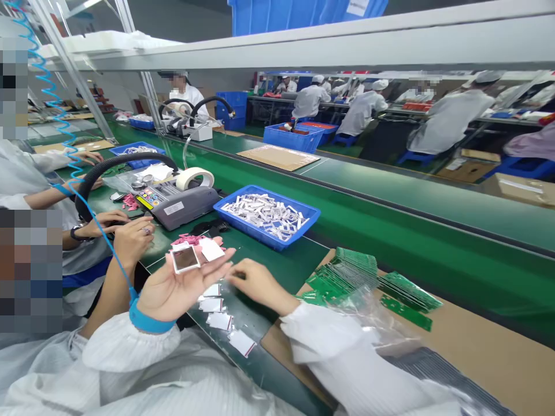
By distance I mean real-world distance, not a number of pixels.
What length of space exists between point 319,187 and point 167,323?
727mm

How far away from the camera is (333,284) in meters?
0.414

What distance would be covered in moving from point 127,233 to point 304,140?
201.1 centimetres

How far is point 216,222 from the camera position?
50.6cm

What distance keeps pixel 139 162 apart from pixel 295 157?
2.532ft

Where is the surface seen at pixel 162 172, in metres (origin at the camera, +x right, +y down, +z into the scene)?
(-0.359, -0.149, 0.497)

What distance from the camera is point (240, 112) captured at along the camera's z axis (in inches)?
144.76

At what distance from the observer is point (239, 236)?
1.621ft

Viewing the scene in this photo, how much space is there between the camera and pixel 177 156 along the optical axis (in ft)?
4.566

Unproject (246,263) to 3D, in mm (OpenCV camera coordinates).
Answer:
(-62, 145, 357)

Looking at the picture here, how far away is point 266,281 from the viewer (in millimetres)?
310

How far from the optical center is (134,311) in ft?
0.620

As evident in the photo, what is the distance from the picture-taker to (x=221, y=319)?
32.0cm

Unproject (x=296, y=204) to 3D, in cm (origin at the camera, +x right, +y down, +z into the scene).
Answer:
(4.9, -1.2, 56.3)

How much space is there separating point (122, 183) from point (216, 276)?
67.3 centimetres

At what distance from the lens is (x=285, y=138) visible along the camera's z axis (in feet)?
6.673
